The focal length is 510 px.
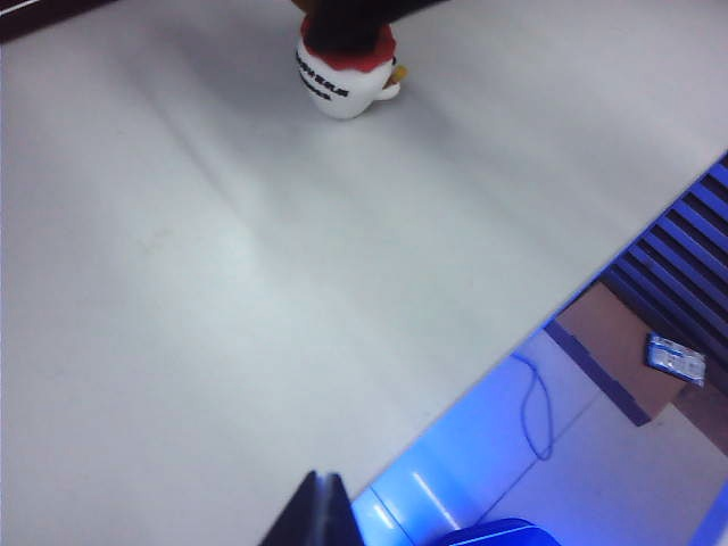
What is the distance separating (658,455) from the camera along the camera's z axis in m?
1.072

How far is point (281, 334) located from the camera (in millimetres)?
234

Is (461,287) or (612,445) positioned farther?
(612,445)

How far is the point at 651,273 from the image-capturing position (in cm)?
112.9

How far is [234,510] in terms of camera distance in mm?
195

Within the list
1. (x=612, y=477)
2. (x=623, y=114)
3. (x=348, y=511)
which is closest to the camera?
(x=348, y=511)

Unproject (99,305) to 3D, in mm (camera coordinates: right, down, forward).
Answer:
(-120, 14, 228)

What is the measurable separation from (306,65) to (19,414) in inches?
8.26

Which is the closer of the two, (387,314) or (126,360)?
(126,360)

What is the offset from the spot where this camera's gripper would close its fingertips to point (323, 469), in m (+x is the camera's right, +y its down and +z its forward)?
(-0.011, 0.040, 0.112)

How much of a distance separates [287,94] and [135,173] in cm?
10.1

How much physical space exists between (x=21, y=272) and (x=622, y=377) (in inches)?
44.50

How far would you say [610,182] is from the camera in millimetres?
317

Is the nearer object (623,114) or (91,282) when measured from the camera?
(91,282)

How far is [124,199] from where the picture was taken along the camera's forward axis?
0.845ft

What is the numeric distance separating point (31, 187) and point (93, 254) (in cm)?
5.2

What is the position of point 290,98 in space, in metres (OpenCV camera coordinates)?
(-0.050, -0.106, 0.313)

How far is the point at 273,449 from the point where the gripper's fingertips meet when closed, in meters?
0.122

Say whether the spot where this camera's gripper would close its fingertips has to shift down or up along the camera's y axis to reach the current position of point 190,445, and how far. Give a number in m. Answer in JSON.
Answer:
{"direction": "down", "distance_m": 0.029}

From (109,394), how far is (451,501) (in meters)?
0.877

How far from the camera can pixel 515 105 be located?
34.1 centimetres

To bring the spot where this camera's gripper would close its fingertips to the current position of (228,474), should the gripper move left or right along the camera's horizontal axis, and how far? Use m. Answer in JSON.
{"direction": "left", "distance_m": 0.047}

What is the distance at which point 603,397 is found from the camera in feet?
3.660

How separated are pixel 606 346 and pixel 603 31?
871 mm

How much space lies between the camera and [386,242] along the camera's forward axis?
0.269 metres

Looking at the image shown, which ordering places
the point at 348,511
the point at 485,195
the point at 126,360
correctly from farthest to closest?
the point at 485,195, the point at 126,360, the point at 348,511

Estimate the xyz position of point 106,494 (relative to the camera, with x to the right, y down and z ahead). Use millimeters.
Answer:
(-99, 81, 191)
